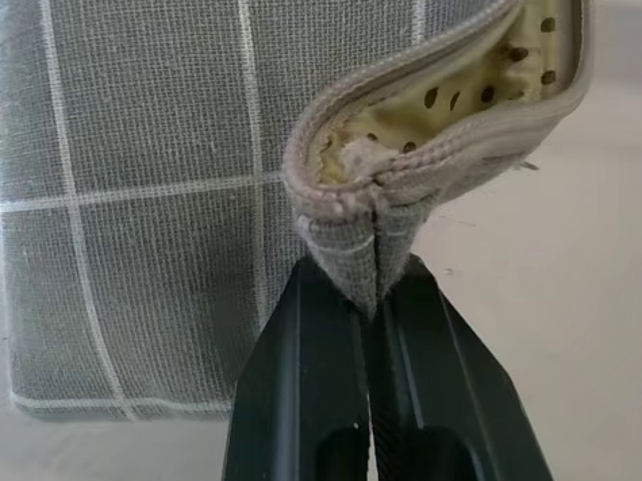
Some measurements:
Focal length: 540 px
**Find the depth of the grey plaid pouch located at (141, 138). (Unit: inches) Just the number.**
4

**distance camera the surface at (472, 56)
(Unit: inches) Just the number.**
4

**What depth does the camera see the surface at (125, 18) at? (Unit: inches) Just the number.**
4

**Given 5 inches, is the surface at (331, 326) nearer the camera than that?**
yes

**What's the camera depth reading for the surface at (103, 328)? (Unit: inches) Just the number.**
4

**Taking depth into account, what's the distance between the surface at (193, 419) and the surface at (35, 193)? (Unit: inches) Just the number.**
2

